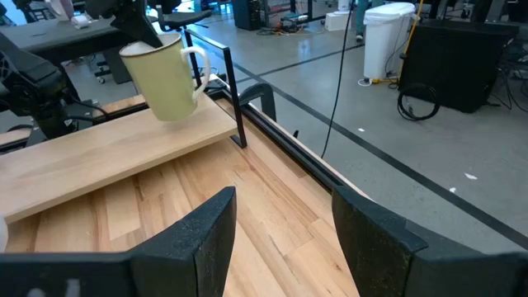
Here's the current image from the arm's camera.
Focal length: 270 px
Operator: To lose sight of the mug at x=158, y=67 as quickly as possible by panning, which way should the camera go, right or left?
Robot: right
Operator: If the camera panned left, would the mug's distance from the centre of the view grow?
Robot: no
